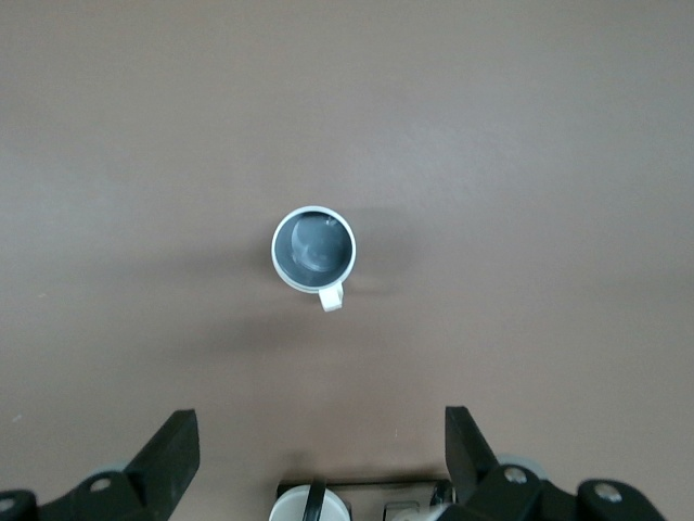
<question>Find the distance between the point at (124, 96) and the camera. (Unit: centimetres) A rough figure will do.</question>
<answer>48</answer>
<question>Tell me the distance from the camera to the point at (308, 360). (Unit: centimetres) A rough figure will do.</question>
<answer>52</answer>
<question>Now find how far the point at (124, 96) is from the point at (231, 388). (Unit: centimetres) A rough figure will do.</question>
<answer>37</answer>
<question>Give the depth of the point at (5, 292) relative to the camera. (Unit: centimetres) A rough figure will do.</question>
<answer>52</answer>
<question>I'd like the distance from the camera to the point at (204, 269). (Unit: centimetres) A rough figure will do.</question>
<answer>50</answer>
<question>Compute the depth of the point at (669, 292) in camera coordinates. (Unit: centimetres) A rough figure will do.</question>
<answer>49</answer>
